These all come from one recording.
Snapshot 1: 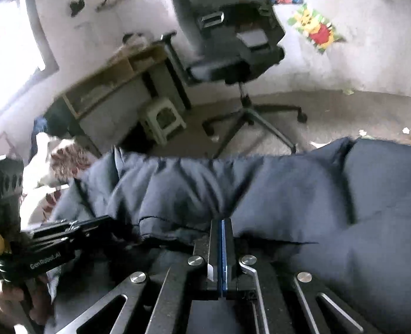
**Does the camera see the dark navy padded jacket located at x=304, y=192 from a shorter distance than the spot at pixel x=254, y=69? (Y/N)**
Y

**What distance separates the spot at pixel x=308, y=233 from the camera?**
99 mm

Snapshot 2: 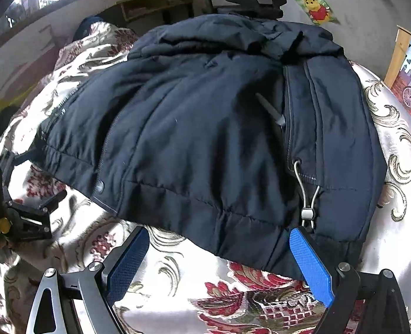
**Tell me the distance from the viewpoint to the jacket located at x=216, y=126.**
162 mm

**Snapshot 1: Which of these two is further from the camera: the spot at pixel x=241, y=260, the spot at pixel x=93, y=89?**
The spot at pixel x=93, y=89

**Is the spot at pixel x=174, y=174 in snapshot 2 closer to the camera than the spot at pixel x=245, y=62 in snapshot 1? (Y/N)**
Y

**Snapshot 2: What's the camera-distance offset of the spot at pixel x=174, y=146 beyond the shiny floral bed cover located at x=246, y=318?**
63 mm

